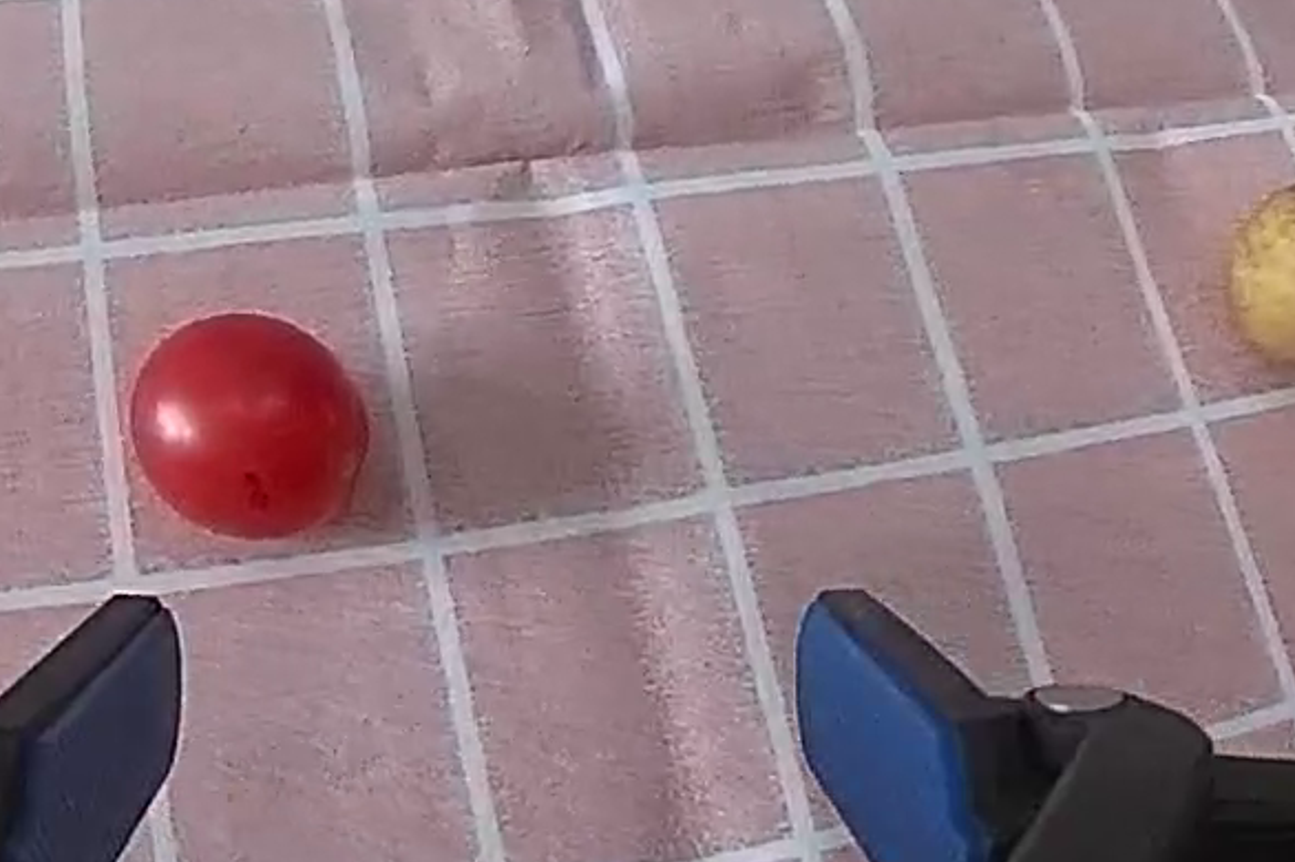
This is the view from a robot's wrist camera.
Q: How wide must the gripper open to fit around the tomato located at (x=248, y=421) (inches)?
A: 1.1
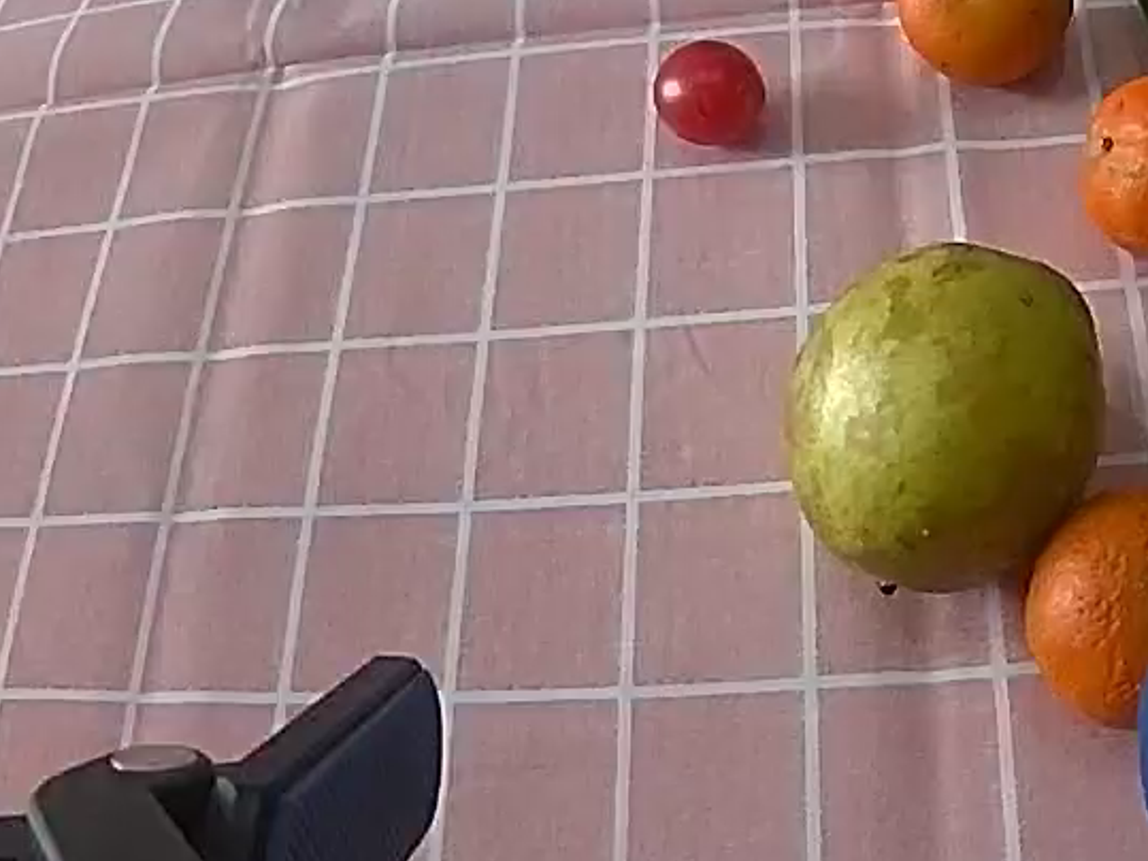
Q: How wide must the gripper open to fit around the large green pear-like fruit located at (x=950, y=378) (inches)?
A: 2.4
